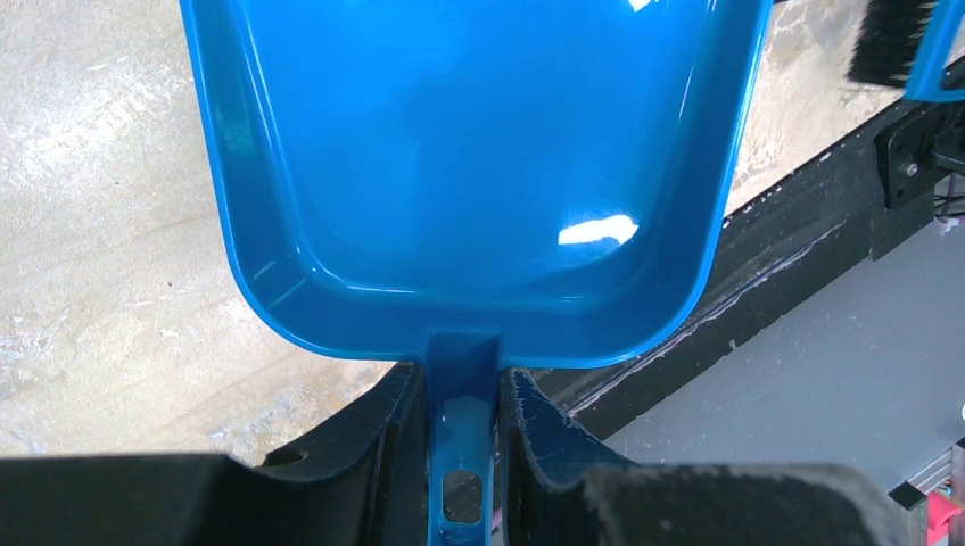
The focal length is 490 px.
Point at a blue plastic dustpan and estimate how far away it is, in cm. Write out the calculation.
Location: (473, 148)
Edge pixels: (233, 272), (707, 272)
Size in pixels = 707 - 233 = 474 px
Actual size ≈ 11.4 cm
Distance from the camera = focal length * actual size / size in pixels = 490 * 11.4 / 474 = 11.8 cm
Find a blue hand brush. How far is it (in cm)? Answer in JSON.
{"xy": [909, 27], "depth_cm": 24.9}
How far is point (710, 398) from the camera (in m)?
0.408
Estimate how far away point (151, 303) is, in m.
0.237
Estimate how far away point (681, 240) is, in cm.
12.2
